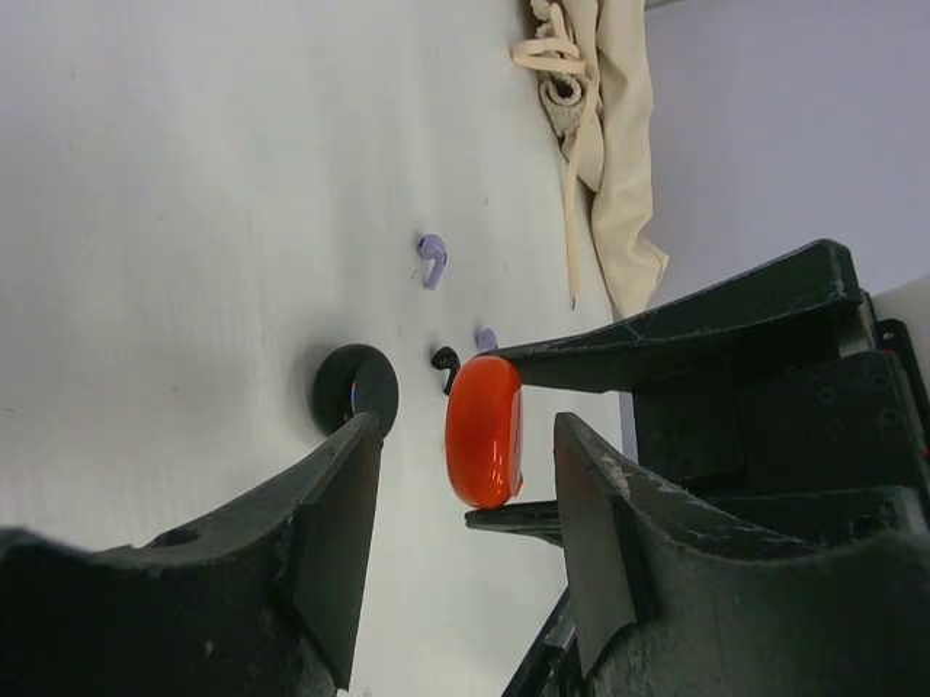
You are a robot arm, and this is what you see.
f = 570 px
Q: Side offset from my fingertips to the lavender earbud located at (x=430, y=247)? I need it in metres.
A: left by 0.022 metres
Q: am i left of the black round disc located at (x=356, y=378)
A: no
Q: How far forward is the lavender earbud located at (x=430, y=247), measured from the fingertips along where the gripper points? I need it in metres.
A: 0.179 metres
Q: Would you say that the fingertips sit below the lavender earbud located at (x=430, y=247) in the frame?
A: yes
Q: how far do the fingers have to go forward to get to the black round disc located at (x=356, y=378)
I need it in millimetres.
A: 68 millimetres
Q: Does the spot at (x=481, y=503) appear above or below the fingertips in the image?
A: below
